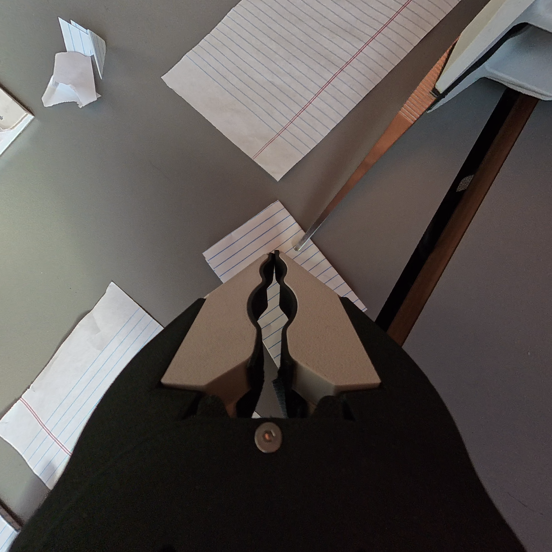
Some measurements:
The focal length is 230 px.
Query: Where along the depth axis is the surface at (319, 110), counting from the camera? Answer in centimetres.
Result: 16
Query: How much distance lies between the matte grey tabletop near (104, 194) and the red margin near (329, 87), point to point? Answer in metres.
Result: 0.18
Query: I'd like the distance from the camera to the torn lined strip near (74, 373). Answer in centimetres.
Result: 16
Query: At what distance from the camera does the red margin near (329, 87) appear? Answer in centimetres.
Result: 17
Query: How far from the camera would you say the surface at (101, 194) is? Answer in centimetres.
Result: 17
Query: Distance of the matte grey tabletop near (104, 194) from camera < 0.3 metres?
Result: Yes
